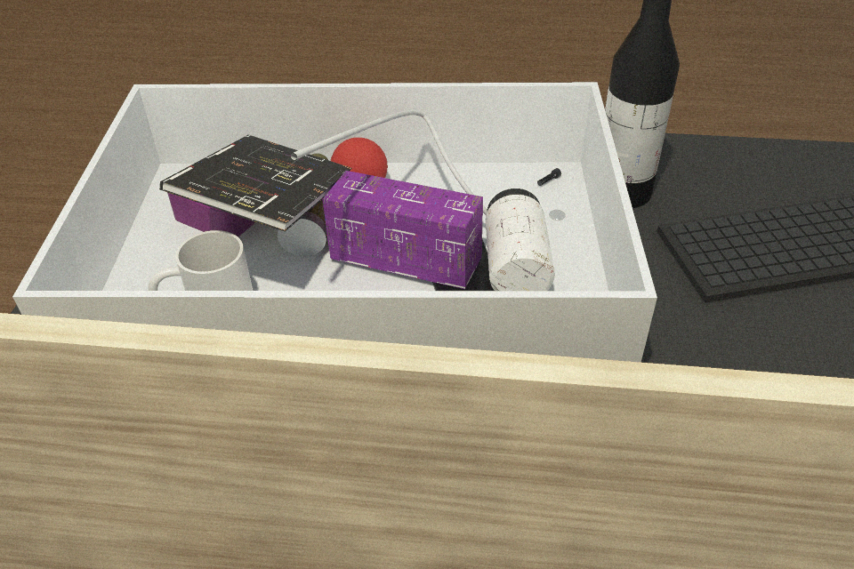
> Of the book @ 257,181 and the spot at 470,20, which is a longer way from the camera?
The more distant is the spot at 470,20.
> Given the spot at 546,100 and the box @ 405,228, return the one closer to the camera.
The box @ 405,228 is nearer the lens.
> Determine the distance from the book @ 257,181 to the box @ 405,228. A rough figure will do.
Around 0.17 m, point to point.
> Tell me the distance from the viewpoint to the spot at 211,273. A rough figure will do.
That's 0.81 m.
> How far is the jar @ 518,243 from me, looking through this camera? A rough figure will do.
0.84 m, roughly.
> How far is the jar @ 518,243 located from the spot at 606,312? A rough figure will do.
Best guess: 0.13 m.
